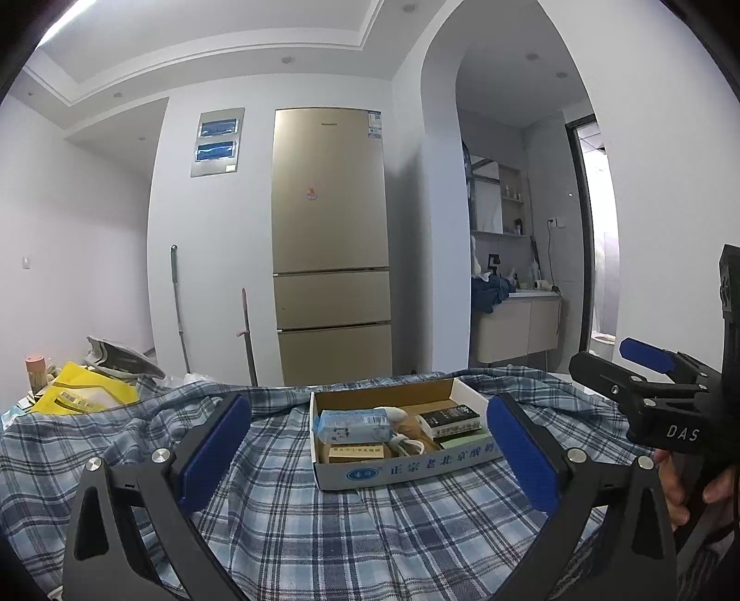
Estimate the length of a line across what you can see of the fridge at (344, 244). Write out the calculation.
Actual span ≈ 51.7 cm
Edges: (272, 248), (387, 243)
Apparent span = √((387 - 272)² + (248 - 243)²) = 115 px
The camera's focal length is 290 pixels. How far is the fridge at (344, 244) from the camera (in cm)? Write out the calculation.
Distance = focal length · actual span / apparent span = 290 · 51.7 / 115 = 130.4 cm
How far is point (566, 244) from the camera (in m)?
1.753
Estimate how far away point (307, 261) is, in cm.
120.8
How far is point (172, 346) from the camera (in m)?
1.531
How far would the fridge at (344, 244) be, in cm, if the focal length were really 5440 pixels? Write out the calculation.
Distance = focal length · actual span / apparent span = 5440 · 51.7 / 115 = 2445.6 cm
